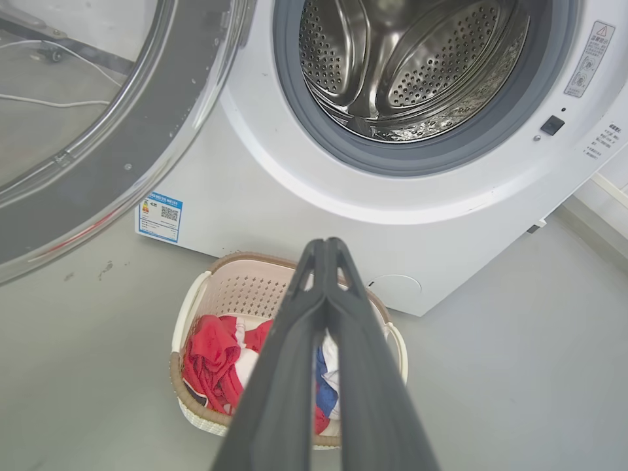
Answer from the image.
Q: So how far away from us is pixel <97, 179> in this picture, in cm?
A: approximately 26.6 cm
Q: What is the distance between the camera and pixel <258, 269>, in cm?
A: approximately 51.8 cm
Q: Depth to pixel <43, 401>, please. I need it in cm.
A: approximately 42.4 cm
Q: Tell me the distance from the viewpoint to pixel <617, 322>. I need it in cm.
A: approximately 103.5 cm
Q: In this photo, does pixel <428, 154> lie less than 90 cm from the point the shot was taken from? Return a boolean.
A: true
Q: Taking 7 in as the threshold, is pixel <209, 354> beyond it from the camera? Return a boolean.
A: true
